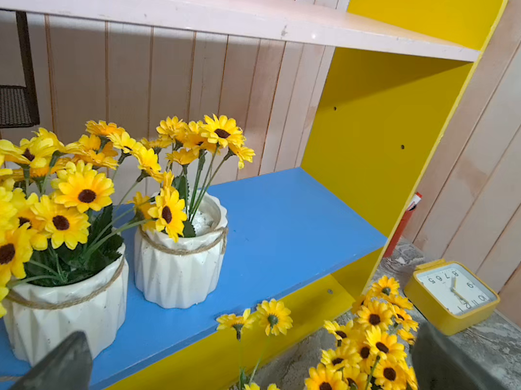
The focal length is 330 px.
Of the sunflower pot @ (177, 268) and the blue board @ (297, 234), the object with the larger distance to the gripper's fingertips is the blue board.
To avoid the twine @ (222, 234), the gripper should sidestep right.
